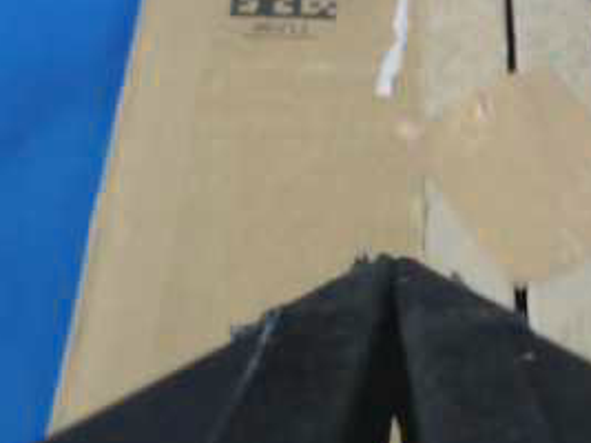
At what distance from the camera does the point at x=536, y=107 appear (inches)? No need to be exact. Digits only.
15
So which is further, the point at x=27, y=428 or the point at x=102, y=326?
point at x=27, y=428
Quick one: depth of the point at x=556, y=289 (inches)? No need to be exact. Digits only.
13
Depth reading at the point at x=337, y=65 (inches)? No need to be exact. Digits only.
15
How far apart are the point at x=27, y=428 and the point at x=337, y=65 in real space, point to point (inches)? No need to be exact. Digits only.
6
